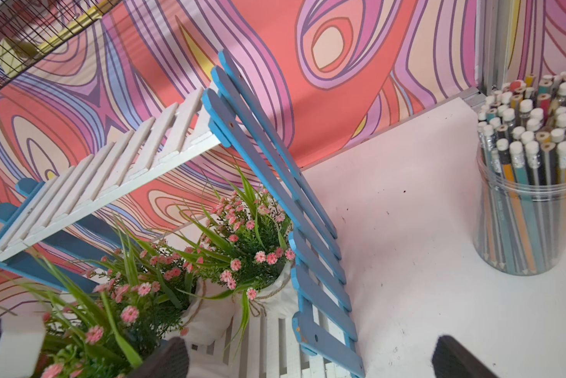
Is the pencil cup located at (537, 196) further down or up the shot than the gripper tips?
up

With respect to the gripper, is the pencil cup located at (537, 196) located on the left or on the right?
right

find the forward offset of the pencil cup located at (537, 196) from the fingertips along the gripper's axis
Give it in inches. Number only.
4.9

